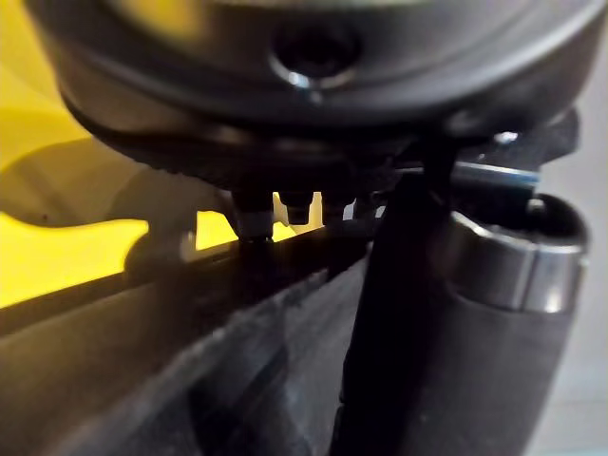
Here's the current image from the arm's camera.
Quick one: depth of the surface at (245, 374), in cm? 8.3 cm.
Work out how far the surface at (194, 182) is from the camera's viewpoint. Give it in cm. 12.3 cm.
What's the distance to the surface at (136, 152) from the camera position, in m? 0.061 m.
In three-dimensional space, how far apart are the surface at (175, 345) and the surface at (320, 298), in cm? 4.7 cm.
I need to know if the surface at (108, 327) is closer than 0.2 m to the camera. Yep.
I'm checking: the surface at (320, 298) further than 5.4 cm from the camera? Yep.
